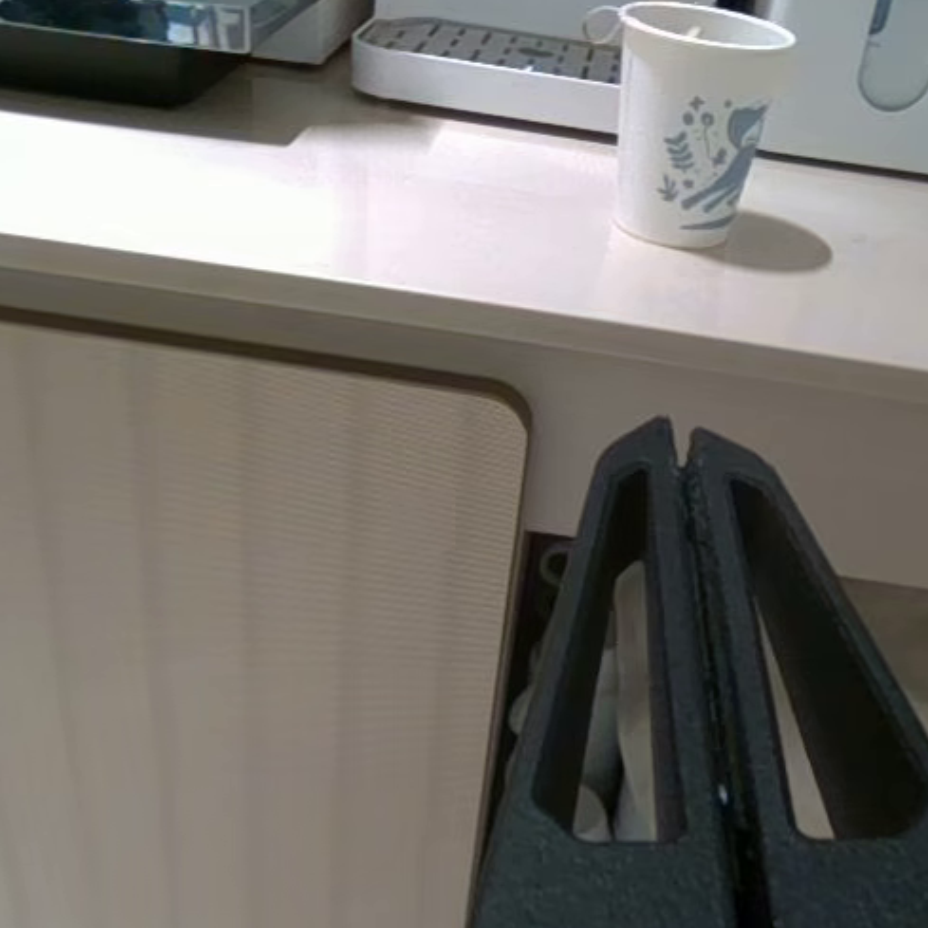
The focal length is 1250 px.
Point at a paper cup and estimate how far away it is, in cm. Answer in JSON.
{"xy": [703, 52], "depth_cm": 48.7}
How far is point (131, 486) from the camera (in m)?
0.513
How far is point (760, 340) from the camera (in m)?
0.476
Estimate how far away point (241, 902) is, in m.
0.660
